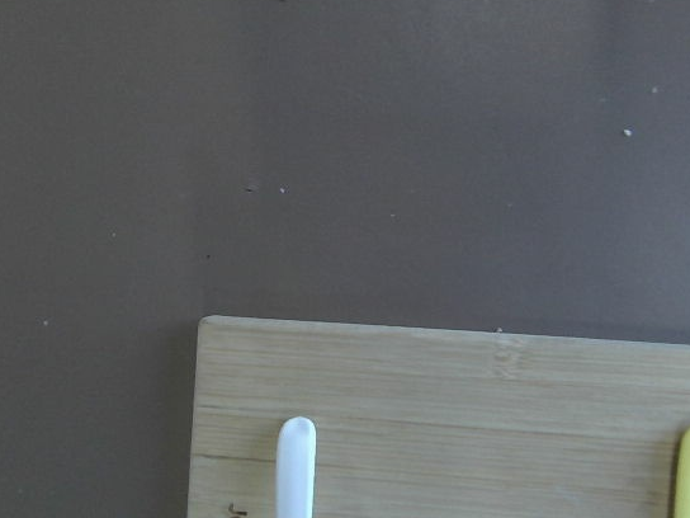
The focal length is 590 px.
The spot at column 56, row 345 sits 30.0 centimeters from the camera.
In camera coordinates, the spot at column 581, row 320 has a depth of 27.3 centimeters.
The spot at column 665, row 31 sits 27.4 centimeters from the camera.
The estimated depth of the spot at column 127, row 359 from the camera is 29.6 centimeters.
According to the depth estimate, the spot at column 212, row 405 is 27.3 centimeters from the camera.
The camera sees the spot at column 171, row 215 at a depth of 29.6 centimeters.
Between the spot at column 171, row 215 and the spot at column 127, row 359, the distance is 7.6 centimeters.
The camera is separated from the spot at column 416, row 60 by 28.6 centimeters.
